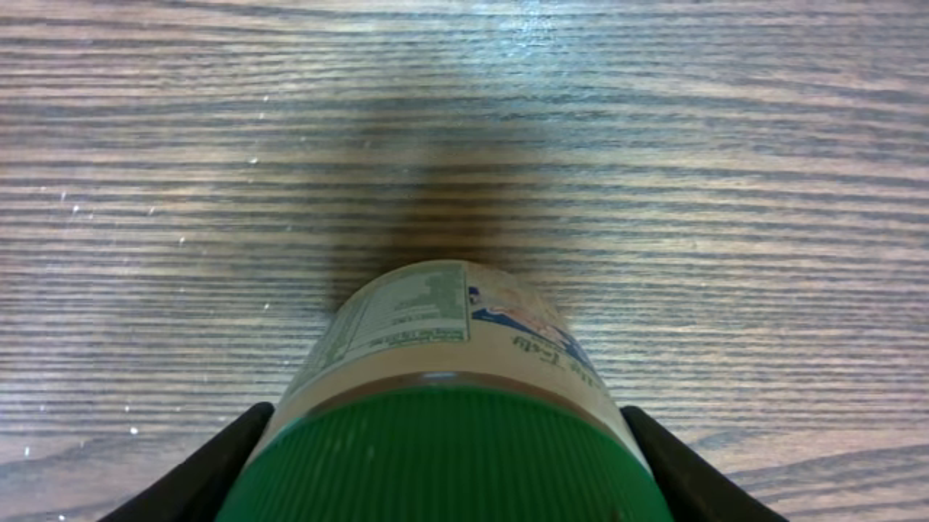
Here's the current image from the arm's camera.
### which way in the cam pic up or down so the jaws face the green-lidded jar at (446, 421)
Camera frame says up.

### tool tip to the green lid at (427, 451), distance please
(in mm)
Approximately 45 millimeters.

